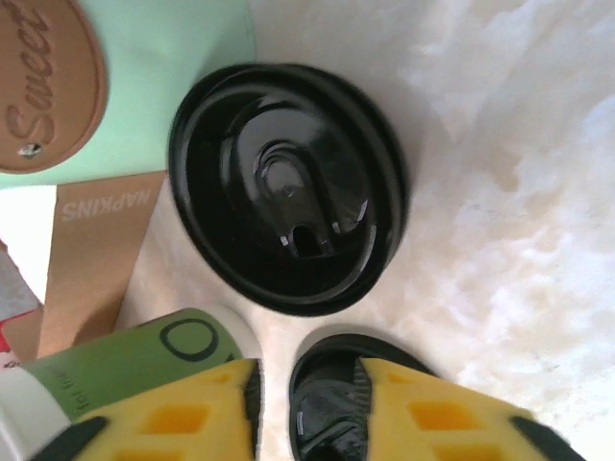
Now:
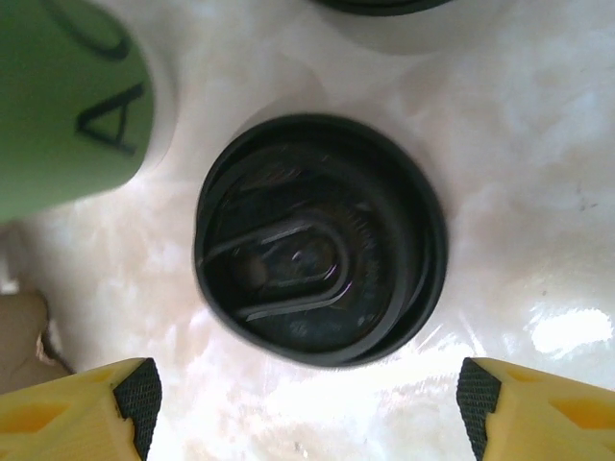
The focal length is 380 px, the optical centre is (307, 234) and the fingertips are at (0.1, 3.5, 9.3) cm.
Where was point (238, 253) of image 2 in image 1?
[324, 444]
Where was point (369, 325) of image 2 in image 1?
out of view
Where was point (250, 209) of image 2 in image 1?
[318, 412]
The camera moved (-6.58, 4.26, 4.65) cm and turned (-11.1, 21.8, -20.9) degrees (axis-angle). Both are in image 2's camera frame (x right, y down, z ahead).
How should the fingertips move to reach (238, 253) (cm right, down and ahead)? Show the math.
Same point in image 1: (324, 444)
Lens distortion: small
With the camera's turn undone = (324, 444) rotated by (11.1, -21.8, 20.9) degrees = (116, 337)
Shift in x = 116 − 238 = -122 px
Pixels from centre = 116 − 307 = -191 px
Depth = (focal length × move right − pixels from centre × move ahead) / shift = (380 × (-6.58) − (-191) × 4.65) / (-122) = (-2500.4 − (-888.15)) / (-122) = -1612.25 / (-122) = 13.2 cm
Right of the camera = (x − centre x) × depth / focal length = (238 − 307) × 13.2 / 380 = -2.4 cm
Down from the camera = (y − centre y) × depth / focal length = (253 − 234) × 13.2 / 380 = 0.7 cm
Offset = (right, down, depth) − fingertips = (-2.4, 0.7, 13.2) − (0.1, 3.5, 9.3) = (-2.5, -2.8, 3.9) cm
If I closed now, would that point be between the fingertips? no
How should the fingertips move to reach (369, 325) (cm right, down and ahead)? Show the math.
Same point in image 1: out of view, so can't triangulate
Estimated depth ≈ 11.5 cm
Right of the camera = (x − centre x) × depth / focal length = (369 − 307) × 11.5 / 380 = 1.9 cm
Down from the camera = (y − centre y) × depth / focal length = (325 − 234) × 11.5 / 380 = 2.8 cm
Offset = (right, down, depth) − fingertips = (1.9, 2.8, 11.5) − (0.1, 3.5, 9.3) = (1.8, -0.7, 2.2) cm
If I closed now, would that point be between the fingertips? no
